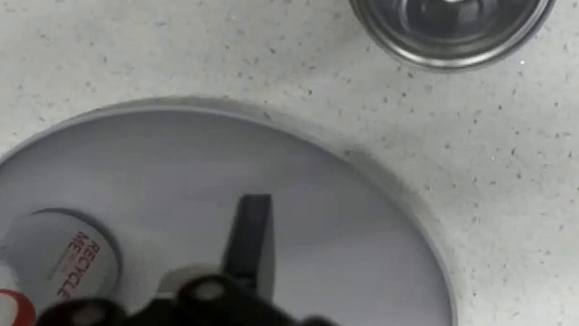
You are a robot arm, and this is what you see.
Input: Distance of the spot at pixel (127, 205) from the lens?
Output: 0.342 m.
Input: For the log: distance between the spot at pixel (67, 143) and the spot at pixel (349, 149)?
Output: 0.129 m.
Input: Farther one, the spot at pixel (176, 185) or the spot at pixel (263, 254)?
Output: The spot at pixel (176, 185).
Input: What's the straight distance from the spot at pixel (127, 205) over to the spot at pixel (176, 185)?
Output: 0.028 m.
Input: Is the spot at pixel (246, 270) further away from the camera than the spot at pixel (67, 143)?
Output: Nope.
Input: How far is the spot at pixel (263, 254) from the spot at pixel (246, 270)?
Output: 0.009 m.
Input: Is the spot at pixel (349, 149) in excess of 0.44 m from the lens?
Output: Nope.
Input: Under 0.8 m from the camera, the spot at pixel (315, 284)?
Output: Yep.
